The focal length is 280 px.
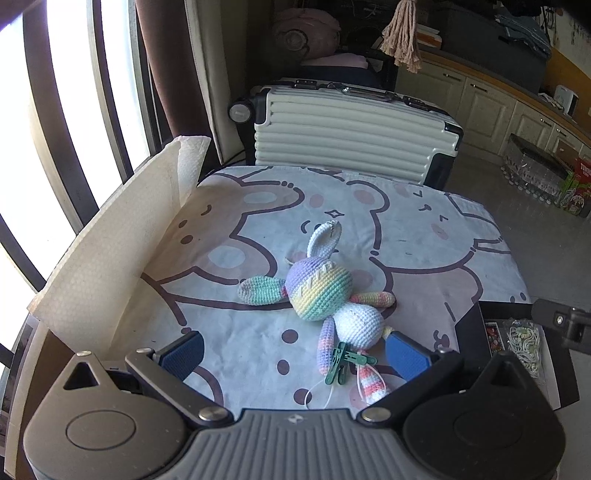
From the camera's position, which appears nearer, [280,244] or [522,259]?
[280,244]

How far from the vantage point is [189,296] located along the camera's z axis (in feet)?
1.254

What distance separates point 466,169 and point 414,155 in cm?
80.6

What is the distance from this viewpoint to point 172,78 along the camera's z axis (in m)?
0.389

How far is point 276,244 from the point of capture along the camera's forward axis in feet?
1.466

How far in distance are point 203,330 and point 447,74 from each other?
55.85 inches

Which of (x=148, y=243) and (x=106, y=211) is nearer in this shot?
(x=106, y=211)

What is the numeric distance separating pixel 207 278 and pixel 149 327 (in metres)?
0.116

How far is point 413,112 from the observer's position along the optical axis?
47.8cm

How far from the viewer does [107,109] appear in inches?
13.38

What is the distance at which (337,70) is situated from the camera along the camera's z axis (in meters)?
0.584

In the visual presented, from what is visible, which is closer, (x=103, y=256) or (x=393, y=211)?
(x=103, y=256)

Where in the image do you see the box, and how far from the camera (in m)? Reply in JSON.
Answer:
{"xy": [469, 324], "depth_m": 0.321}

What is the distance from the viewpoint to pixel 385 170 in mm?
580

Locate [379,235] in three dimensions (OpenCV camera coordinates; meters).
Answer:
(0.147, -0.068, 0.472)

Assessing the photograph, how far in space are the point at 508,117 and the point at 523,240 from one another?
2.503 ft

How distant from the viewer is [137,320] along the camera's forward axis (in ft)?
1.166

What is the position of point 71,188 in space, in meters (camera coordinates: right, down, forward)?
(-0.344, -0.132, 0.307)
